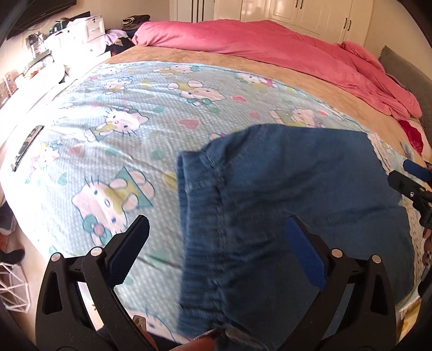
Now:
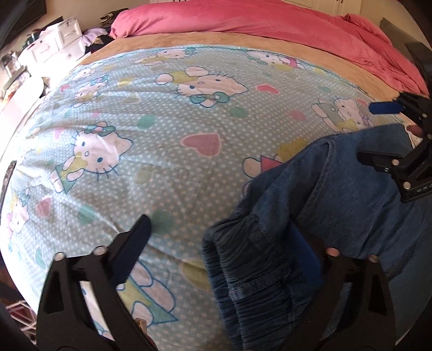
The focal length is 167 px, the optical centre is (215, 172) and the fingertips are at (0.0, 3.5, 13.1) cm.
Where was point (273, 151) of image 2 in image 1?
[229, 131]
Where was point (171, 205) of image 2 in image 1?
[166, 148]
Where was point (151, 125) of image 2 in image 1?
[161, 111]
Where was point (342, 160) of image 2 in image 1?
[272, 135]
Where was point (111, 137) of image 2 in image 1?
[135, 114]
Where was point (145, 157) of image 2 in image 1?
[155, 126]
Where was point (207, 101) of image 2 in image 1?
[197, 102]
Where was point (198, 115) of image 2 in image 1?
[190, 109]
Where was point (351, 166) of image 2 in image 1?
[279, 139]
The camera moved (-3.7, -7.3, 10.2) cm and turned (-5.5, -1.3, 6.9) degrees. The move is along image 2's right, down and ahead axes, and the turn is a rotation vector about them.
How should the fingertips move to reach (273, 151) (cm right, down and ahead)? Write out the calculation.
Match in image 1: (229, 131)
Lens distortion: small
Corrected for the turn = (229, 131) rotated by (5.5, 1.3, -6.9) degrees = (227, 112)
Disparity in x = 227 - 273 = -46 px
Pixels from centre = 227 - 215 = 12 px
Depth = (focal length · move right - pixels from centre · move ahead) / disparity = (167 · (-3.7) - 12 · 10.2) / (-46) = (-617.9 - 122.4) / (-46) = -740.3 / (-46) = 16.1 cm
Right of the camera ≈ 5.9 cm
Down from the camera ≈ -2.2 cm
Offset = (right, down, depth) - fingertips = (5.9, -2.2, 16.1) - (0.0, 3.5, 13.1) = (5.9, -5.7, 3.0) cm
Would the fingertips close on that exact spot? no
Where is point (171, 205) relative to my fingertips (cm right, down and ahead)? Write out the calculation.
Match in image 1: (166, 148)
Lens distortion: small
Corrected for the turn = (166, 148) rotated by (5.5, 1.3, -6.9) degrees = (166, 138)
Disparity in y = 138 - 205 = -67 px
Pixels from centre = 138 - 172 = -34 px
Depth = (focal length · move down - pixels from centre · move ahead) / disparity = (167 · (-7.3) - (-34) · 10.2) / (-67) = (-1219.1 - (-346.8)) / (-67) = -872.3 / (-67) = 13.0 cm
Right of the camera ≈ -3.6 cm
Down from the camera ≈ 2.7 cm
Offset = (right, down, depth) - fingertips = (-3.6, 2.7, 13.0) - (0.0, 3.5, 13.1) = (-3.6, -0.8, -0.1) cm
Would the fingertips close on that exact spot? maybe
